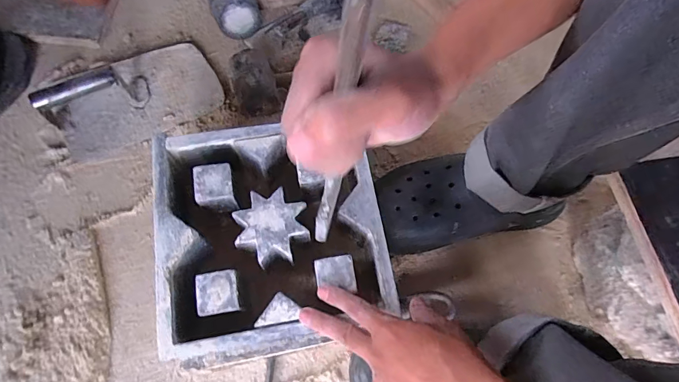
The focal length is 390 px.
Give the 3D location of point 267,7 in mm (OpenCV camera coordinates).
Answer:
(-117, -300, 639)

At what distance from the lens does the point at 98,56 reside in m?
0.597

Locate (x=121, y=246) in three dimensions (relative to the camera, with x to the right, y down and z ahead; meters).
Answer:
(-0.284, 0.073, 0.510)

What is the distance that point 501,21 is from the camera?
254 mm

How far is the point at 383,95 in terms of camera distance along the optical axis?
0.603 feet

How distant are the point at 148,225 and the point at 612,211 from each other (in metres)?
0.631

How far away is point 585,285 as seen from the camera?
517mm

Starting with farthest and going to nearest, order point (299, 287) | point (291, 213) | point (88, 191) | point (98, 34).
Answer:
point (98, 34), point (88, 191), point (299, 287), point (291, 213)

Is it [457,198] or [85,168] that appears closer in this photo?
[457,198]

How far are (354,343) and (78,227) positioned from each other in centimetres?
40.3

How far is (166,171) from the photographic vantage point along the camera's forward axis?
41.4 cm

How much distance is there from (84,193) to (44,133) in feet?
0.359

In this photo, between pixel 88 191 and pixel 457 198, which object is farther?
pixel 88 191

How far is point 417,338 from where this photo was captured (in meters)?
0.295

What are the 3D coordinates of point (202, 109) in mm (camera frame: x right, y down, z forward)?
(-203, -121, 581)

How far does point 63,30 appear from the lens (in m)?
0.596

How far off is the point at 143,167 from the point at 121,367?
258 millimetres

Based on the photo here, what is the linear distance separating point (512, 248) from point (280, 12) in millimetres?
516

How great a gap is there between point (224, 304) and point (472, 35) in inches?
12.22

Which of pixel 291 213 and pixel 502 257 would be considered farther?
pixel 502 257

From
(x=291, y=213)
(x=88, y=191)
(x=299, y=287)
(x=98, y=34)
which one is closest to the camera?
(x=291, y=213)

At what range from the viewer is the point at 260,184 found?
498 mm

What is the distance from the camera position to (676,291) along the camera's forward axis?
39.5cm
